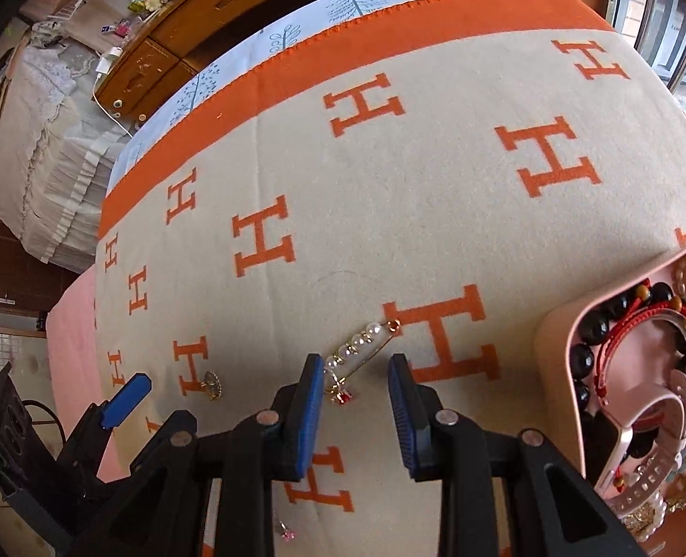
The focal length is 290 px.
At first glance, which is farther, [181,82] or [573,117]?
[181,82]

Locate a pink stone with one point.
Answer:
[286,533]

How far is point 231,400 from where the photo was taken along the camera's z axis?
0.555ft

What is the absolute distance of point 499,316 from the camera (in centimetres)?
11.4

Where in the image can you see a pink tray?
(551, 339)

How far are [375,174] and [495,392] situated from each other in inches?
4.92

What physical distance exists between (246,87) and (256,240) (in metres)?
0.162

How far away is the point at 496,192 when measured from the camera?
12.1 cm

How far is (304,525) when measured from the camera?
0.445 feet

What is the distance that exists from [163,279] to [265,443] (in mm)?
207

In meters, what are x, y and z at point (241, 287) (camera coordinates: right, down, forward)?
(-0.064, 0.006, 0.176)

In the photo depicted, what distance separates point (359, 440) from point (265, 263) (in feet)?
0.371

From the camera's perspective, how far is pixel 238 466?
2.25 inches

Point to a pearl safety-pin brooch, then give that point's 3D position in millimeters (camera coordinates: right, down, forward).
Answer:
(356, 356), at (7, 38, 139)

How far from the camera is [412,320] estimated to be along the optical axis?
0.131 m

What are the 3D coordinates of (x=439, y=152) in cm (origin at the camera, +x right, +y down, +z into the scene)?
(5.0, -6.6, 13.6)

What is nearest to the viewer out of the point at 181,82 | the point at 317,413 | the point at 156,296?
the point at 317,413

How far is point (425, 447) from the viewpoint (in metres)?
0.066

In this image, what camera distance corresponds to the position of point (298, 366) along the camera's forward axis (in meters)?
0.152

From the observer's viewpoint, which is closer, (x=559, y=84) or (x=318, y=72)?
(x=559, y=84)
